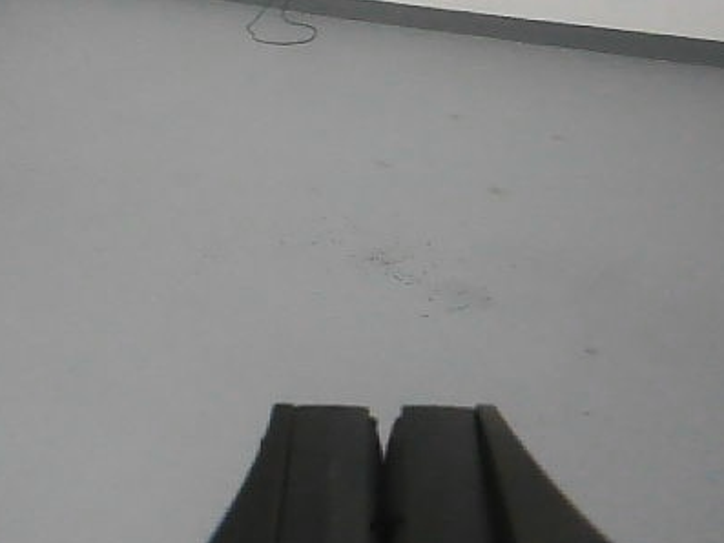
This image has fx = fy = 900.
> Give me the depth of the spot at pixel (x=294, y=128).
Roughly 9.1 ft.
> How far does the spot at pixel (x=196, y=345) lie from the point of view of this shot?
Roughly 5.8 ft.
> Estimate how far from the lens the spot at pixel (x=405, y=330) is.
Roughly 5.9 ft.
